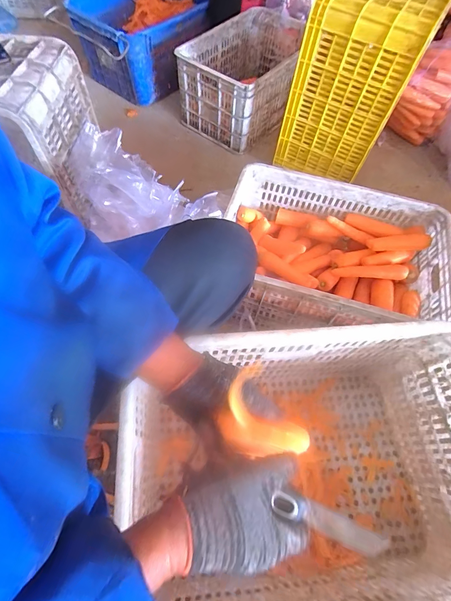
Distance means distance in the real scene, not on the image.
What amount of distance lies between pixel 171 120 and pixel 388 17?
0.848 meters

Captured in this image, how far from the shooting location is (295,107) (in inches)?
39.93

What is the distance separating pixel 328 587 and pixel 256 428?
0.445 meters

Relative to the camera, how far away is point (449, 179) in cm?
120.9

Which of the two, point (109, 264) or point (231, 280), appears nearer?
point (109, 264)

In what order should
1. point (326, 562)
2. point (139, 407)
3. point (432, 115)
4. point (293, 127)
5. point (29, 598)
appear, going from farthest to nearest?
point (432, 115) → point (293, 127) → point (326, 562) → point (139, 407) → point (29, 598)

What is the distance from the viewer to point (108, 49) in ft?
3.692

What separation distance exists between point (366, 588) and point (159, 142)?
4.724 ft

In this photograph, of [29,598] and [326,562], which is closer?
[29,598]

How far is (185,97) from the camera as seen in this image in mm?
1195

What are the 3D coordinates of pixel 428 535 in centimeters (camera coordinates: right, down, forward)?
(43.2, 50.1, 71.2)

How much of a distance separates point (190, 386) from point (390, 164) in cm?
129.0

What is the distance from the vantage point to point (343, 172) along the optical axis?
1092 mm

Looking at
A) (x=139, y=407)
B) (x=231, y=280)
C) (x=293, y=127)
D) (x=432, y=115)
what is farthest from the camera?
(x=432, y=115)

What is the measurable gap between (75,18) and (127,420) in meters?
1.495

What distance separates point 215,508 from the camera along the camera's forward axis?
26.8cm

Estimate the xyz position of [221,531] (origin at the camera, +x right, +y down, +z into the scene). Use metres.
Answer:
(-0.004, 0.186, 0.261)

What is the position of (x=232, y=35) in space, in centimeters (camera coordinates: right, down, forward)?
(2.9, -110.8, 129.0)

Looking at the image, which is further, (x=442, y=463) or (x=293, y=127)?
(x=293, y=127)

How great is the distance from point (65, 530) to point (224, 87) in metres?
1.237

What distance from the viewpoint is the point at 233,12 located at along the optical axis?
1.323 m

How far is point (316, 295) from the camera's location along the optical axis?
0.662 meters

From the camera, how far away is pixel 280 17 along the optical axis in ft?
4.024
